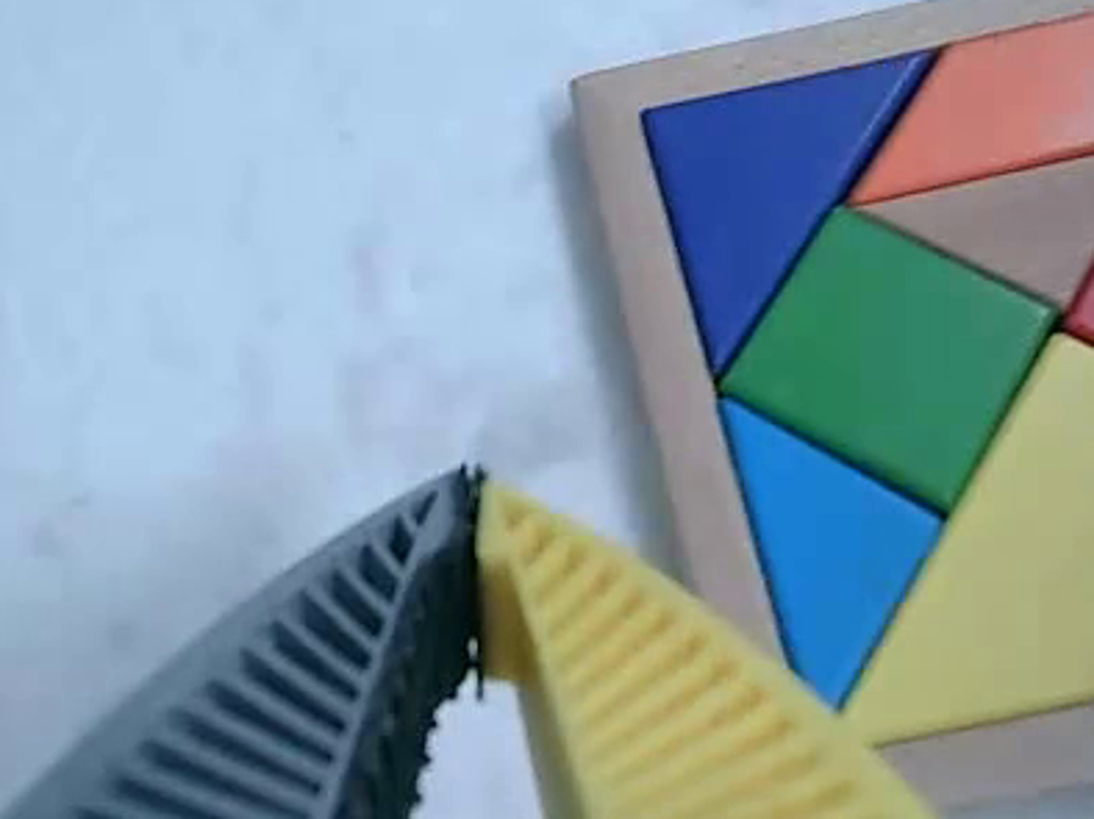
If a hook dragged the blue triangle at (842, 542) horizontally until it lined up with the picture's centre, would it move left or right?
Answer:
left
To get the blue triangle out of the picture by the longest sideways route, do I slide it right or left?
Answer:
left
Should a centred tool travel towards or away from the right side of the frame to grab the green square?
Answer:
towards
